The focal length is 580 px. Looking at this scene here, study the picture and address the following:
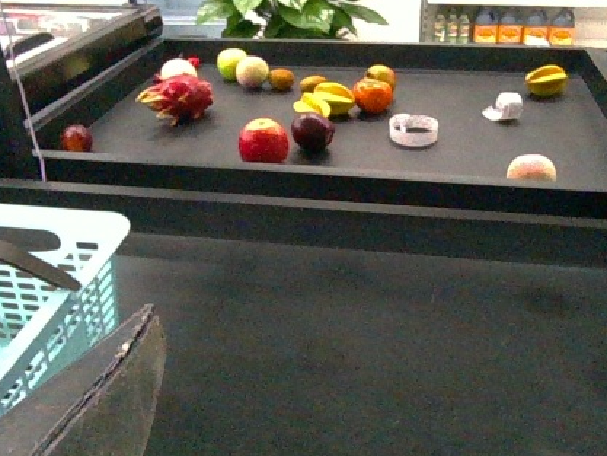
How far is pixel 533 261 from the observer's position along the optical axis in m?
0.801

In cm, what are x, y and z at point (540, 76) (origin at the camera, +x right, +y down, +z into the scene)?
(55.1, -35.1, 129.3)

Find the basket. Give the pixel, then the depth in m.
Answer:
(92, 233), 0.601 m

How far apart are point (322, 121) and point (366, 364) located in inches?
22.79

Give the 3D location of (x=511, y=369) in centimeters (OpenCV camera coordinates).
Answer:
(23.7, 16.0, 65.5)

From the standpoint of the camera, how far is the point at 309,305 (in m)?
0.760

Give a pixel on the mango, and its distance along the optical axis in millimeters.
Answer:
[335, 95], 1246 millimeters

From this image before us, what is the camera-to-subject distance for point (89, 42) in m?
1.343

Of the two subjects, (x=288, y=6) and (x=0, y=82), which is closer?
(x=0, y=82)

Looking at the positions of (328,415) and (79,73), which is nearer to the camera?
(328,415)

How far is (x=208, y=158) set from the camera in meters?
1.123

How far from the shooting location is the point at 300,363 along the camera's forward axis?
0.683m

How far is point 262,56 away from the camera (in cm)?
156.2

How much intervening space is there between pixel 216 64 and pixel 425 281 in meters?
1.020

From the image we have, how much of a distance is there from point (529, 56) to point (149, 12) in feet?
3.354

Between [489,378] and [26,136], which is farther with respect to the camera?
[26,136]

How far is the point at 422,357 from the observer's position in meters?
0.678

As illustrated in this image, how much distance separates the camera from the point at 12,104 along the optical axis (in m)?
0.937

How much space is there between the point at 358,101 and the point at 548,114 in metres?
0.414
